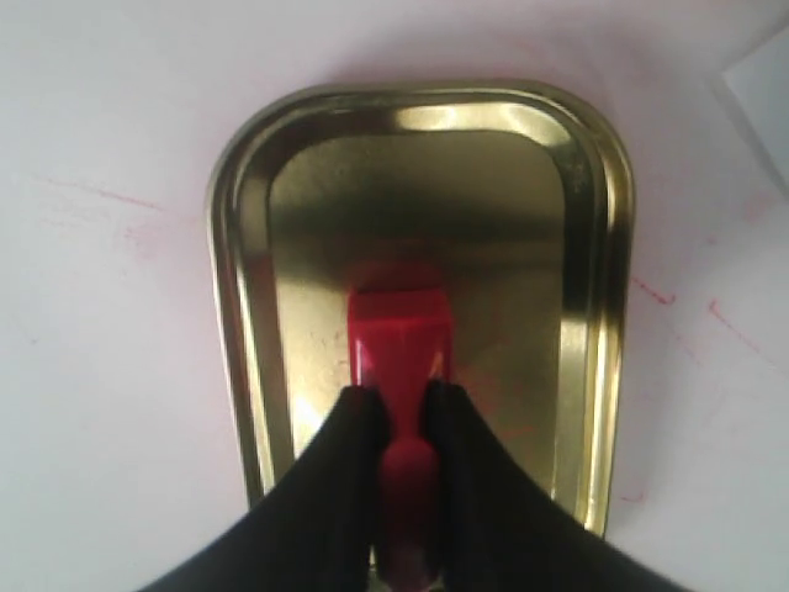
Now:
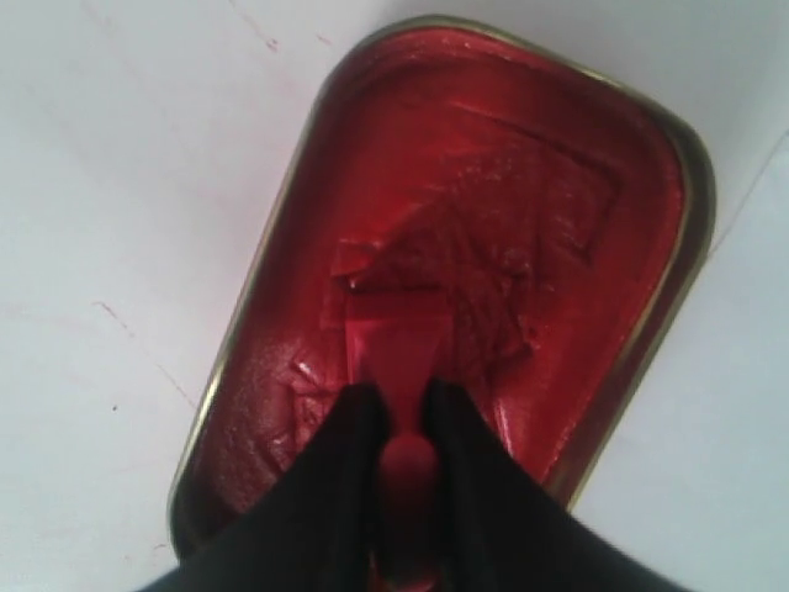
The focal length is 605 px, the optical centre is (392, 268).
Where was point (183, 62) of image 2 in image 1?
out of view
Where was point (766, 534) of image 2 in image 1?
out of view
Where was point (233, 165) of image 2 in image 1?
out of view
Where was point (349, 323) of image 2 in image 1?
moved
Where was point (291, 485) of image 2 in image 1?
on the gripper
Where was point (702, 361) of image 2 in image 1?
out of view
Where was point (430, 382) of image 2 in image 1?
on the gripper
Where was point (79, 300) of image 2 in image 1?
out of view
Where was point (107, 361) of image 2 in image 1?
out of view
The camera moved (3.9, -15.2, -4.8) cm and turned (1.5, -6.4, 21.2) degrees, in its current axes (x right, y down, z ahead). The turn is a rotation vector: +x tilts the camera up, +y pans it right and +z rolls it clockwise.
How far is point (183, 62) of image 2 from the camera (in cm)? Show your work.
Match in image 1: out of view, so can't triangulate
Depth ≈ 12.4 cm
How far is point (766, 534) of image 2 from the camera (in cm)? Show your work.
Match in image 1: out of view, so can't triangulate
Depth ≈ 17.0 cm
